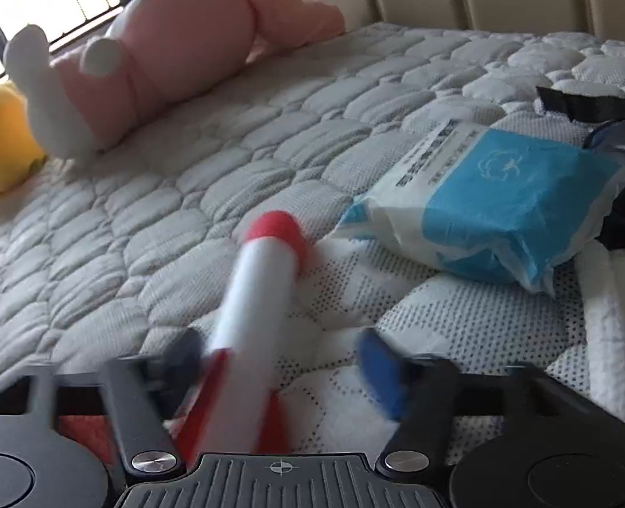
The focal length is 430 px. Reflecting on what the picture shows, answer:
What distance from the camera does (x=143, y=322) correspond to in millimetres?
229

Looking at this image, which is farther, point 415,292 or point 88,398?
point 415,292

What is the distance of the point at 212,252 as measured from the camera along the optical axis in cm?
26.1

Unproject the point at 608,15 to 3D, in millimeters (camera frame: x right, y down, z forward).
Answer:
(314, -238, 315)

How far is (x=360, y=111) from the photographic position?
0.346 m

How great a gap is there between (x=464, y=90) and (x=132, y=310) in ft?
0.981

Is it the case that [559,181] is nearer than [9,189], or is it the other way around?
[559,181]

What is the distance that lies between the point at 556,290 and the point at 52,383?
6.69 inches

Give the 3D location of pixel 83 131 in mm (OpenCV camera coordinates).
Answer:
(-310, -165, 510)

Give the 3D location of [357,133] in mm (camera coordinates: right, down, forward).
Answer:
(35, -92, 320)

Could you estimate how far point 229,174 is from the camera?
339 millimetres

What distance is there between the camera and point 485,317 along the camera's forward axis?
0.154 metres

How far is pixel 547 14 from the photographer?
1.248ft

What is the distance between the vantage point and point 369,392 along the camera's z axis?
0.493ft

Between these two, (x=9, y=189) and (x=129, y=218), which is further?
(x=9, y=189)

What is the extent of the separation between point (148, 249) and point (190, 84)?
0.369 m

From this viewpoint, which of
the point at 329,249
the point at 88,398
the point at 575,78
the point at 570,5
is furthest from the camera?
the point at 570,5

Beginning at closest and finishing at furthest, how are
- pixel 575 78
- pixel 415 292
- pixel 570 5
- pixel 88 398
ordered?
pixel 88 398 → pixel 415 292 → pixel 575 78 → pixel 570 5

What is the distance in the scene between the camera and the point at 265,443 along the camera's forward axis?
13.8cm

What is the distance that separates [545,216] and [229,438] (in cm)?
12.3

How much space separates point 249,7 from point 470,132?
50.9cm

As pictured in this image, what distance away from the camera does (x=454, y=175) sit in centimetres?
16.0

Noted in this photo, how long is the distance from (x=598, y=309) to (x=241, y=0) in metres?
0.597
